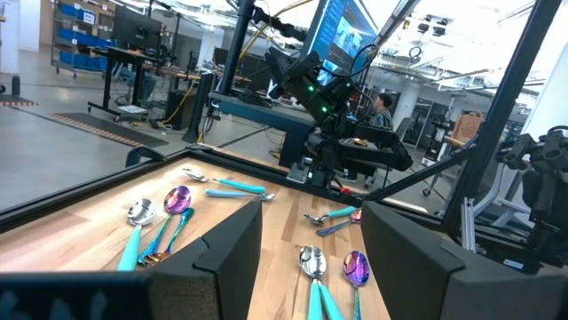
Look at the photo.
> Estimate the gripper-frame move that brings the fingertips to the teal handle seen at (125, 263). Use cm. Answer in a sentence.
In the end effector's own frame, reaching the teal handle seen at (125, 263) takes a move of 20.1 centimeters left, 17.2 centimeters down and 17.9 centimeters forward.
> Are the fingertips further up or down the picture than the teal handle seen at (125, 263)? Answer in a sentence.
The fingertips are further up in the picture.
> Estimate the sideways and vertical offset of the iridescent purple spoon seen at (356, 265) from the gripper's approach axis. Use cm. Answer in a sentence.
The alignment correction needed for the iridescent purple spoon seen at (356, 265) in the end effector's frame is 9.9 centimeters right and 25.2 centimeters down.
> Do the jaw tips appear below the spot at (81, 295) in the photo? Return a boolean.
False.
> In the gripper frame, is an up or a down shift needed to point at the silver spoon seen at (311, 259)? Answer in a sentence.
For pointing at the silver spoon seen at (311, 259), the required vertical shift in gripper coordinates is down.
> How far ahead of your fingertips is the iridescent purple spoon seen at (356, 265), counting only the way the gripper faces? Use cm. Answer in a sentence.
Measured along the approach axis, the fingertips are short of the iridescent purple spoon seen at (356, 265) by 27.5 centimeters.
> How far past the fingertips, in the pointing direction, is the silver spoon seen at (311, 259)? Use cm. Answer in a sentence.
Depth-wise, along the approach, the silver spoon seen at (311, 259) lies in front of the fingers by 26.8 centimeters.
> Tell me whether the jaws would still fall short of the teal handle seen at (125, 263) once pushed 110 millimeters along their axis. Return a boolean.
True
